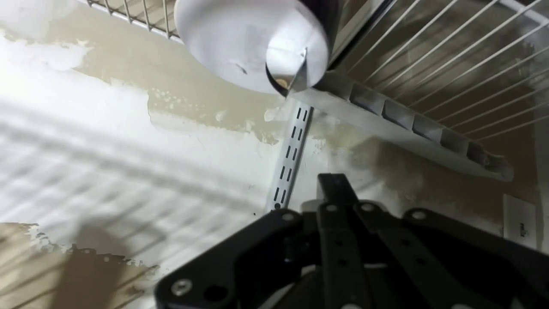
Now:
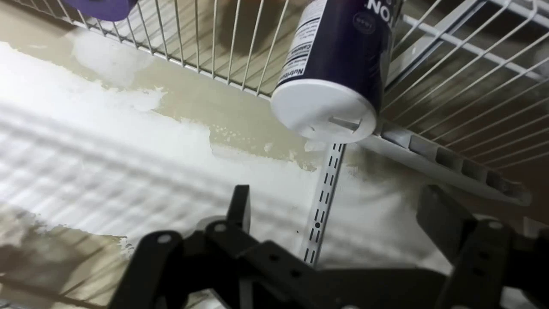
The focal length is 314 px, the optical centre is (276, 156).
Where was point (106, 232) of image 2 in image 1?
[10, 219]
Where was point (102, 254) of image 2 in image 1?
[5, 246]
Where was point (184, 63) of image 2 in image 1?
[111, 10]
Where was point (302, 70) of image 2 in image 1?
out of view
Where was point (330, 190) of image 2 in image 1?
[293, 165]
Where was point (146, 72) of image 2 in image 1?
[64, 21]
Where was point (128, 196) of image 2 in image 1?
[40, 174]
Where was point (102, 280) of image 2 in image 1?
[5, 278]
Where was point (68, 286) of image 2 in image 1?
out of view
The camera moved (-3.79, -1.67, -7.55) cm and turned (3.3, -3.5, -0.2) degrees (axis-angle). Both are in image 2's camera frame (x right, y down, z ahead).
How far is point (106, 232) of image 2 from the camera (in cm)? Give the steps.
Same point in image 1: (10, 219)
Lens distortion: small
Without the rotation = (10, 219) rotated by (-3.3, 3.5, 0.2) degrees = (38, 234)
Shift in x = 38 - 106 = -68 px
Pixels from centre = 38 - 276 = -238 px
Depth = (focal length * move right - pixels from centre * move ahead) / shift = (314 * (-3.79) - (-238) * (-7.55)) / (-68) = (-1190.06 - 1796.9) / (-68) = -2986.96 / (-68) = 43.9 cm
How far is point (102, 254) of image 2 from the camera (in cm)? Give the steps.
Same point in image 1: (5, 246)
Lens distortion: small
Without the rotation = (5, 246) rotated by (-3.3, 3.5, 0.2) degrees = (32, 260)
Shift in x = 32 - 102 = -70 px
Pixels from centre = 32 - 276 = -244 px
Depth = (focal length * move right - pixels from centre * move ahead) / shift = (314 * (-3.79) - (-244) * (-7.55)) / (-70) = (-1190.06 - 1842.2) / (-70) = -3032.26 / (-70) = 43.3 cm
